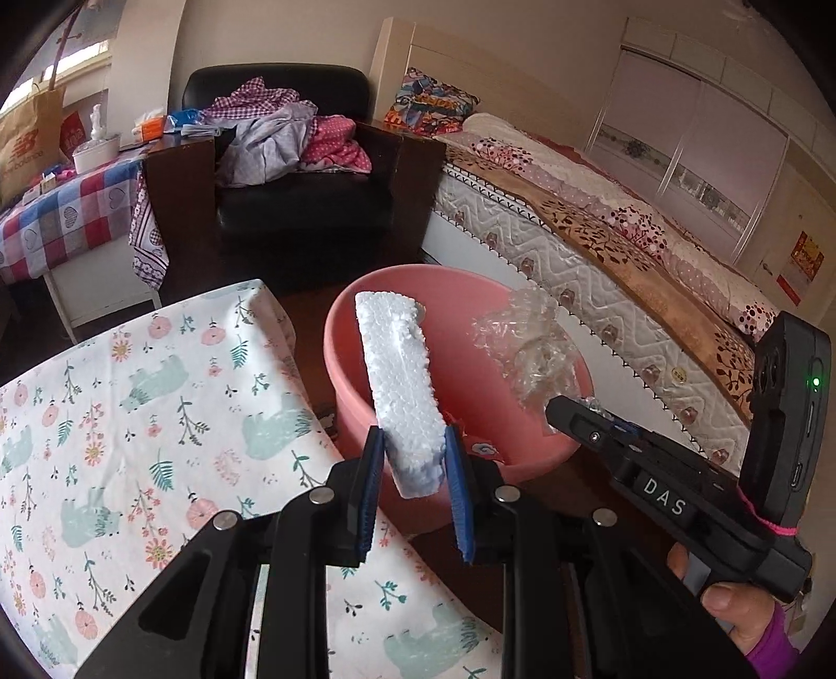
Can you tell me whether the pink bin at pixel 471,390 or the floral cloth at pixel 178,416 is closer to the camera?
Answer: floral cloth
Looking at the picture, what's the actual width of the long white foam block at pixel 410,420 in inches?
Answer: 1.0
What distance separates the long white foam block at pixel 410,420 from the floral cloth at pixel 178,416 in inches?
Answer: 7.0
